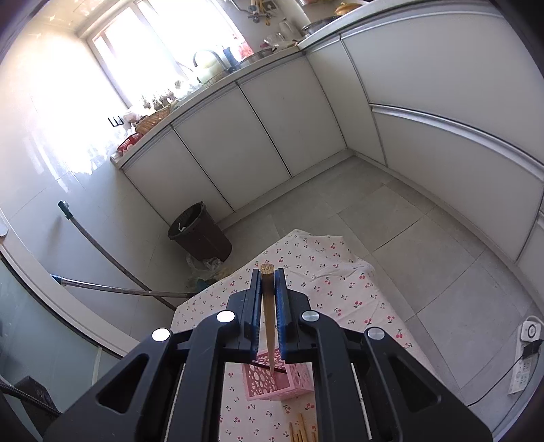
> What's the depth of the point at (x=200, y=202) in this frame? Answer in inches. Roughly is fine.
Roughly 44 inches.
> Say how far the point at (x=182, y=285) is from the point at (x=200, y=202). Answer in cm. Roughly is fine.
Roughly 47 centimeters.
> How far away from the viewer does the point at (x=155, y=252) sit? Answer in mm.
Roughly 981 millimeters.
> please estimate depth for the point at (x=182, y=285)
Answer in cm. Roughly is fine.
Roughly 104 centimeters.
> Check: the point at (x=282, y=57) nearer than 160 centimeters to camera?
Yes.
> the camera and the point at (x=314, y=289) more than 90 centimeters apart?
No.
